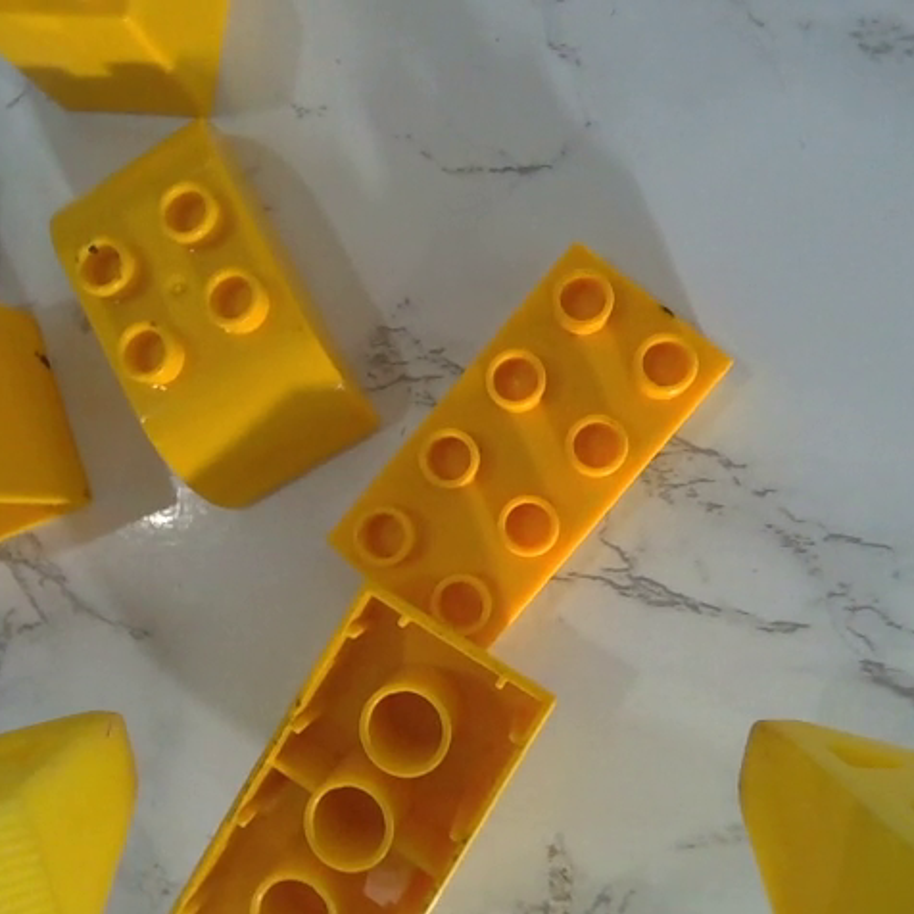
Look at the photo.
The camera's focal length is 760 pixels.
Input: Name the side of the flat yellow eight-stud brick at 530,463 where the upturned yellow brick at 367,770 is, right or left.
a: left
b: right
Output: a
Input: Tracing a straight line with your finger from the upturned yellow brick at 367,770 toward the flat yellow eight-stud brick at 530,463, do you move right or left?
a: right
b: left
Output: a
